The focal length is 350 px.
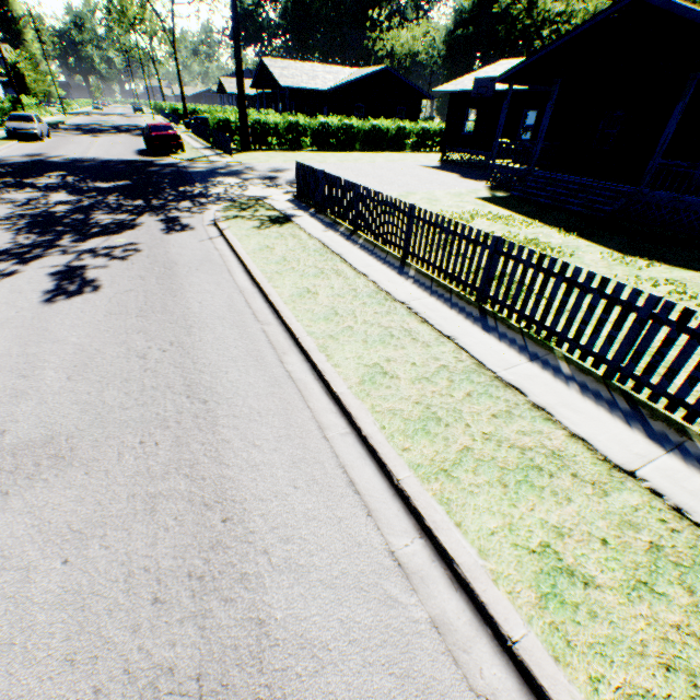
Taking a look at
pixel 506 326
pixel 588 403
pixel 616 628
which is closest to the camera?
pixel 616 628

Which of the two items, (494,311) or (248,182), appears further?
(248,182)

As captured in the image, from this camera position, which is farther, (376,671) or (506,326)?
(506,326)

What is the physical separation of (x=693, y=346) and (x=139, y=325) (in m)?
7.30

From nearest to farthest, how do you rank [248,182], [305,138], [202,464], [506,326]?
[202,464], [506,326], [248,182], [305,138]

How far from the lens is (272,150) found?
2833 centimetres

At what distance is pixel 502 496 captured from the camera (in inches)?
125

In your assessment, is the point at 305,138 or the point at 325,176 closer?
the point at 325,176

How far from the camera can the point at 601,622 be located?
2.40 m

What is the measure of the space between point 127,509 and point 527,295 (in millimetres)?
5899

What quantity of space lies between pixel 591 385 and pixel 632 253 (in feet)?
25.9

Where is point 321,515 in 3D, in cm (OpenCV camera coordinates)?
(-25, 145, 305)

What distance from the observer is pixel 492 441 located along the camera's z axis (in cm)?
371

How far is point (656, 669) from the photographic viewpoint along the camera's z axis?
2.21m

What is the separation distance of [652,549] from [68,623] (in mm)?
4360

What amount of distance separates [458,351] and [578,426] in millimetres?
1725

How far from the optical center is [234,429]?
381 cm

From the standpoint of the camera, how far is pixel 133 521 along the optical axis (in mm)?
2920

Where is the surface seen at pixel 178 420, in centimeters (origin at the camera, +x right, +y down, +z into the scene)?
(-189, 78, 387)

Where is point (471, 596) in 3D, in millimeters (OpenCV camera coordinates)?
(896, 1813, 2572)

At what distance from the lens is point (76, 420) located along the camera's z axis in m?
3.79

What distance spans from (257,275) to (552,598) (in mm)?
6506

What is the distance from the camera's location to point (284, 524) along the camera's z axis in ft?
9.75
